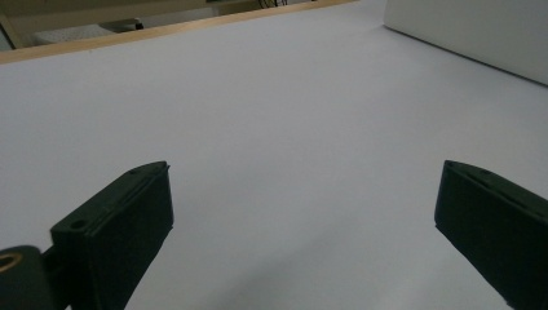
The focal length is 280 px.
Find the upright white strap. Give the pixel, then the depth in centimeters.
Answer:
not in the image
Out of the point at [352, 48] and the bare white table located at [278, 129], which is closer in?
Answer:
the bare white table located at [278, 129]
